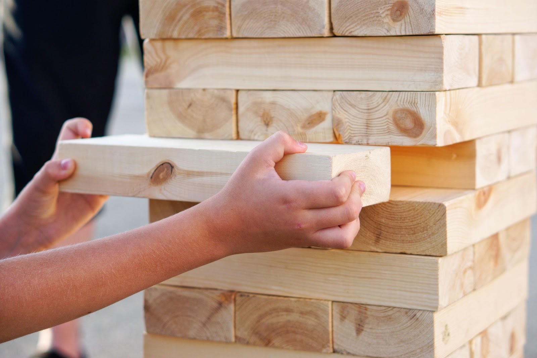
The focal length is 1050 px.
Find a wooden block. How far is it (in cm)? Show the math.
Position in the image: (315, 64)
Edges: (146, 64), (477, 61)
Size in the image = √((477 − 146)² + (64 − 61)²) = 331 px
Real size ≈ 24.0 cm
Distance from the camera = focal length × real size ÷ size in the image = 1050 × 24.0 ÷ 331 = 76.1 cm
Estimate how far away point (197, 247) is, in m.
0.697
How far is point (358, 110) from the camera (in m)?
0.754
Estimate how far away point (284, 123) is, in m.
0.786
